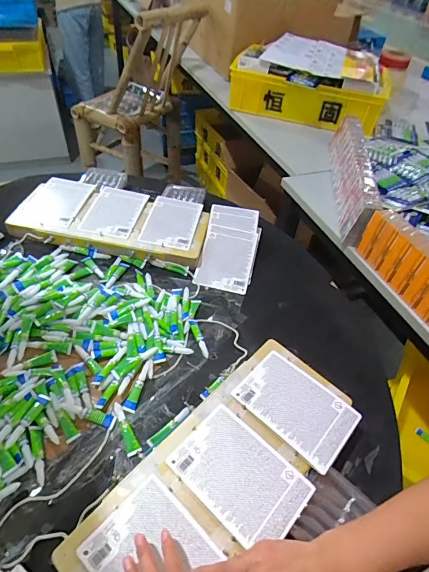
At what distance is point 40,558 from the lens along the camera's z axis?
0.428 m

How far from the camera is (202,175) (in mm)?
2408

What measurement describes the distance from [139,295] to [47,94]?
198.1cm

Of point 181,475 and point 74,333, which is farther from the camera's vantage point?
point 74,333

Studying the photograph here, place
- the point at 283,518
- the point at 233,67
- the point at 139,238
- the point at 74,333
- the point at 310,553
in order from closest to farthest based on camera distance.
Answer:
the point at 310,553, the point at 283,518, the point at 74,333, the point at 139,238, the point at 233,67

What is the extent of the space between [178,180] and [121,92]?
735 mm

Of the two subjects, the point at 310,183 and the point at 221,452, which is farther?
the point at 310,183

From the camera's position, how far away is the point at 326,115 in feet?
4.263

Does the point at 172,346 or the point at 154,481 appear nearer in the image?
the point at 154,481

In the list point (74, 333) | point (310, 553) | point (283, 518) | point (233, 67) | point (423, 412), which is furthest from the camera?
point (233, 67)

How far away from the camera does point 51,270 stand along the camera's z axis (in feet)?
2.368

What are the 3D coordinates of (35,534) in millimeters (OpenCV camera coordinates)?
(-221, 308, 445)

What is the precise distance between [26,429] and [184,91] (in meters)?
2.127

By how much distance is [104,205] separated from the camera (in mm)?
844

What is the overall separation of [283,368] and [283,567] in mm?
275

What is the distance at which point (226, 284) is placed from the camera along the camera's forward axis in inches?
29.87

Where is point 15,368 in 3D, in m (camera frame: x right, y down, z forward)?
(-0.316, 0.131, 0.570)

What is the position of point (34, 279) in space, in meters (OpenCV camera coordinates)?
(-0.347, -0.012, 0.693)

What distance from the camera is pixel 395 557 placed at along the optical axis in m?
0.356

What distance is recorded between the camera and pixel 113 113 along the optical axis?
5.418 ft

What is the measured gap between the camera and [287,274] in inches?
32.21

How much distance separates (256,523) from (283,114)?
1.316 metres

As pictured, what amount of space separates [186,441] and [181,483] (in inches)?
2.08
